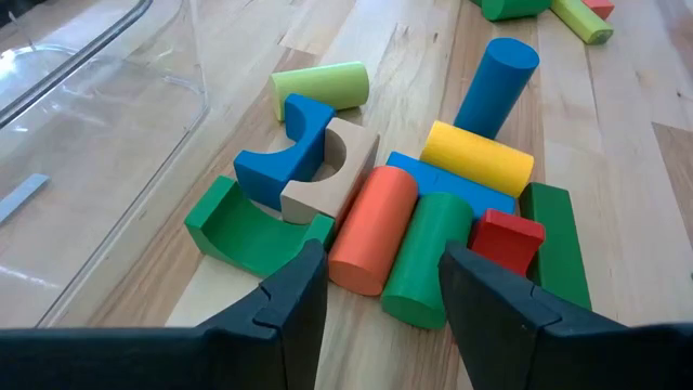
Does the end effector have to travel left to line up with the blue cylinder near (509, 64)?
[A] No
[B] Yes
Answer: [A] No
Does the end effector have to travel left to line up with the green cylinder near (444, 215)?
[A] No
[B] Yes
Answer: [A] No
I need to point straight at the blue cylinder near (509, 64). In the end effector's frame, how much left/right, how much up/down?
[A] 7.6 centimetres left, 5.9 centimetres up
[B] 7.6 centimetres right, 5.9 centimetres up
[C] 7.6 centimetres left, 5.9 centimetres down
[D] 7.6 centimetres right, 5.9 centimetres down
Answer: [B] 7.6 centimetres right, 5.9 centimetres up
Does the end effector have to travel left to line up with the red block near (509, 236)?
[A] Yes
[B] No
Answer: [B] No
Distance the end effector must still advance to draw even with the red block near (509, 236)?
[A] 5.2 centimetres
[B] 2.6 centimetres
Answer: [A] 5.2 centimetres
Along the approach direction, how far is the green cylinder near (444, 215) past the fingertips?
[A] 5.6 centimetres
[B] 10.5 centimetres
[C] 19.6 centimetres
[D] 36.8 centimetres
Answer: [A] 5.6 centimetres
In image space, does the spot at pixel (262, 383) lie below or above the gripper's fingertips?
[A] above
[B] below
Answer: [B] below
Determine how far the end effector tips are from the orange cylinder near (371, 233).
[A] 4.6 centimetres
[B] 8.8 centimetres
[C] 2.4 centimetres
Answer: [A] 4.6 centimetres
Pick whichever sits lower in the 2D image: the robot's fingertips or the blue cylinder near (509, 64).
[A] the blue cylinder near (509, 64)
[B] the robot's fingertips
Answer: [B] the robot's fingertips
